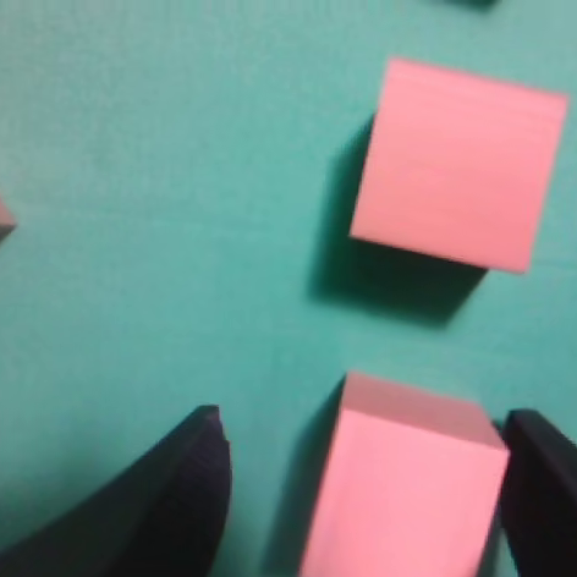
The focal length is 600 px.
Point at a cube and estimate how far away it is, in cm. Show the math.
Pixel: (416, 467)
Endpoints: (324, 475), (492, 515)
Size in pixels = sqrt((492 - 324)^2 + (515 - 475)^2) = 173 px
Real size ≈ 3.0 cm
Depth = focal length * real size / size in pixels = 600 * 3.0 / 173 = 10.4 cm
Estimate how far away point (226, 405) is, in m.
0.13
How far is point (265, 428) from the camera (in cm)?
13.5
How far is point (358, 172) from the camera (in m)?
0.13
